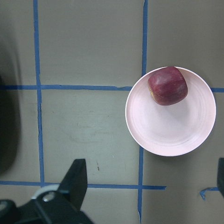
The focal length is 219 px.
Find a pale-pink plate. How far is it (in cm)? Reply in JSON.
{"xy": [169, 133], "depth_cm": 50.4}
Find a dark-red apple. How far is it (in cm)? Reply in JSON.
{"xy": [167, 86], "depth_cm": 41.6}
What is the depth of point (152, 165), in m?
0.521
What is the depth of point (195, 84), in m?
0.476
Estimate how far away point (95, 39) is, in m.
0.483
